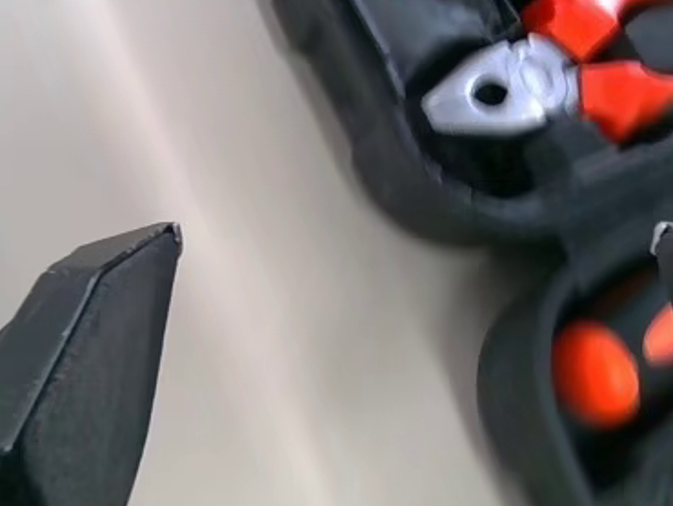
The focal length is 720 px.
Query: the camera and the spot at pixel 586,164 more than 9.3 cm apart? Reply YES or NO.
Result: YES
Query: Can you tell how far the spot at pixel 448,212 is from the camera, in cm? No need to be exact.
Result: ~15 cm
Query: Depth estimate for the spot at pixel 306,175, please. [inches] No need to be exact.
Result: ~7 in
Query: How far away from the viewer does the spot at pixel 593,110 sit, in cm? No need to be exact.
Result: ~17 cm
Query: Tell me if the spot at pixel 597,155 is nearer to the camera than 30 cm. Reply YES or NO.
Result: YES
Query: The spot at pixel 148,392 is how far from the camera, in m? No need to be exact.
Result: ~0.09 m
